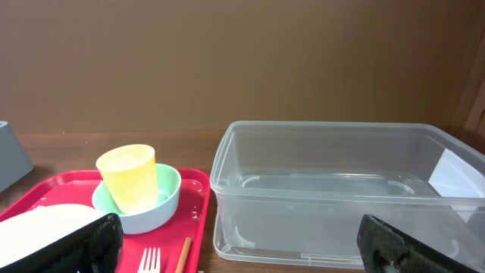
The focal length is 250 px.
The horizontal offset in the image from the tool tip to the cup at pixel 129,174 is 5.6 in to the left.
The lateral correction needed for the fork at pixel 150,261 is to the left.
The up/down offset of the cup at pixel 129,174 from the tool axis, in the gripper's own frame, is 4.1 in down.
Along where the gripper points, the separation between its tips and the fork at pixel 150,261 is 5.0 in.
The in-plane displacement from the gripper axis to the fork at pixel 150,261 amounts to 4.2 in to the left and 7.2 in down.
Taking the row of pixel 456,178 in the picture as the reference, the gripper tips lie below it.
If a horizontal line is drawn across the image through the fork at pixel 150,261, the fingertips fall above it.
